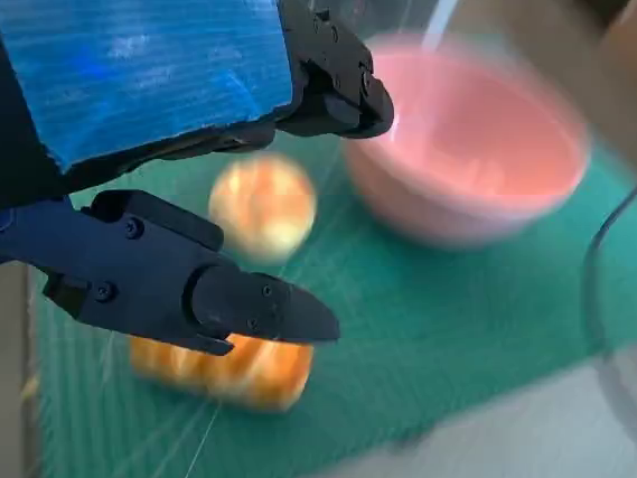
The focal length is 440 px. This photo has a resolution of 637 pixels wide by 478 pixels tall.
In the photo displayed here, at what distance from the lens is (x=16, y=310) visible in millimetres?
272

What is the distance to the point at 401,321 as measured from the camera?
0.33 meters

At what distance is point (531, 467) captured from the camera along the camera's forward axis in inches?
11.23

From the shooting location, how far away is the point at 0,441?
23.3 cm

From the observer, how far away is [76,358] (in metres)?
0.26

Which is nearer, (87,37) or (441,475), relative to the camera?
(87,37)

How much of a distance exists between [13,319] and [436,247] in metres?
0.31

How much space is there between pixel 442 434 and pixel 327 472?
0.08 metres

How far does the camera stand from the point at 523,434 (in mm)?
296

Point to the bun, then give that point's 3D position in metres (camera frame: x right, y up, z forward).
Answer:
(261, 205), at (-0.040, 0.023, 0.302)

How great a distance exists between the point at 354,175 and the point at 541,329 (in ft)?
0.62

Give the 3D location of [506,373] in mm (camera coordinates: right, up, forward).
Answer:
(135, -96, 319)

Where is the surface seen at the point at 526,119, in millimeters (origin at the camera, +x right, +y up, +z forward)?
(184, 106, 391)

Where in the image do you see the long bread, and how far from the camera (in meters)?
(227, 371), 0.235 meters

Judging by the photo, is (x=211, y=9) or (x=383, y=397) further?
(x=383, y=397)

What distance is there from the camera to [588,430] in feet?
1.01

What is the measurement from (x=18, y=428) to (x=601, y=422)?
0.37m

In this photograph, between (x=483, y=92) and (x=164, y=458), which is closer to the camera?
(x=164, y=458)

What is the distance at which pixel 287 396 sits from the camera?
0.24 meters
